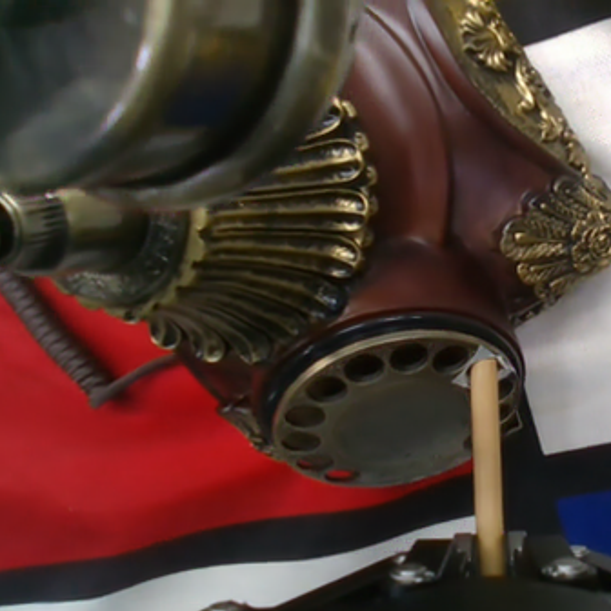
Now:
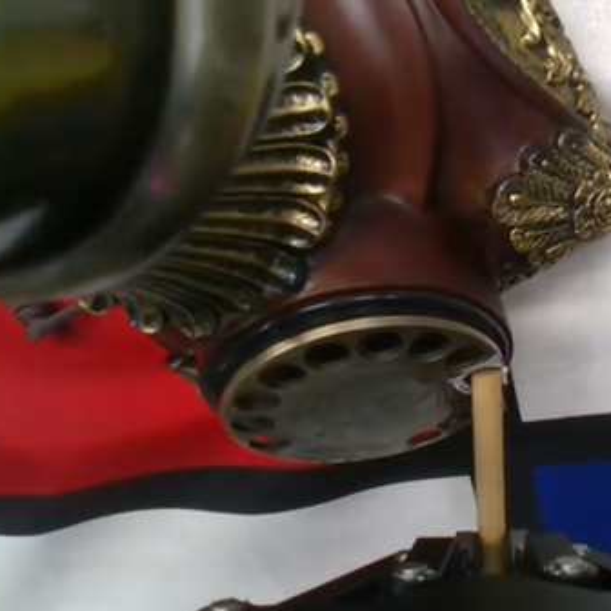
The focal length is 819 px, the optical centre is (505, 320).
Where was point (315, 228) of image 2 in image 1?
[352, 259]
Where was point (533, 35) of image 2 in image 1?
[528, 102]
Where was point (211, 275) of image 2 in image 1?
[267, 303]
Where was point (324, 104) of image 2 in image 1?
[358, 156]
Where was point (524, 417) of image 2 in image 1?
[545, 450]
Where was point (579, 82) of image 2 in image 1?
[569, 141]
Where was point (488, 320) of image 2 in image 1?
[500, 338]
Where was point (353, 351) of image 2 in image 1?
[386, 364]
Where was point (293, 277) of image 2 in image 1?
[334, 303]
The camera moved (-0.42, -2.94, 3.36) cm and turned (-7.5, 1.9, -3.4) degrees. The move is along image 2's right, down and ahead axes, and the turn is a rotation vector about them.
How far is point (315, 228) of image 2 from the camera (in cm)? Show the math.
In image 1: (352, 259)
Lens distortion: small
Corrected for the turn = (352, 259) rotated by (7.5, -1.9, 3.4) degrees = (328, 139)
Shift in y = 139 − 228 = -89 px
Pixels from centre = 139 − 320 = -181 px
Depth = (focal length × move down − pixels from centre × move ahead) ÷ shift = (819 × (-2.94) − (-181) × 3.36) ÷ (-89) = (-2407.86 − (-608.16)) ÷ (-89) = -1799.7 ÷ (-89) = 20.2 cm
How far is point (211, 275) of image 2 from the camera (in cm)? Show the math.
In image 1: (267, 303)
Lens distortion: small
Corrected for the turn = (267, 303) rotated by (7.5, -1.9, 3.4) degrees = (239, 179)
Shift in y = 179 − 275 = -96 px
Pixels from centre = 179 − 320 = -141 px
Depth = (focal length × move down − pixels from centre × move ahead) ÷ shift = (819 × (-2.94) − (-141) × 3.36) ÷ (-96) = (-2407.86 − (-473.76)) ÷ (-96) = -1934.1 ÷ (-96) = 20.1 cm
